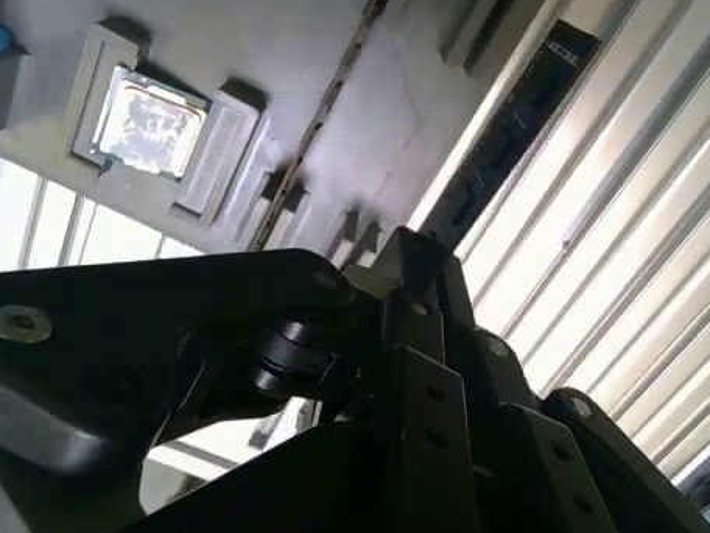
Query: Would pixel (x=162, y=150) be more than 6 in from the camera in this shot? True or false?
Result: true
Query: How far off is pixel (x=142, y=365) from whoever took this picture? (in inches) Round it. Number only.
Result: 3
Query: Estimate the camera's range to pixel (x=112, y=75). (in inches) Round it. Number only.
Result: 9
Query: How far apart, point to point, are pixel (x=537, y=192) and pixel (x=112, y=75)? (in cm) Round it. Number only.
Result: 17
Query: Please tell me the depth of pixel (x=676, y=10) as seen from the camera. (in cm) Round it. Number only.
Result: 22
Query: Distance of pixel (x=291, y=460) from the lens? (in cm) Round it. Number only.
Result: 8
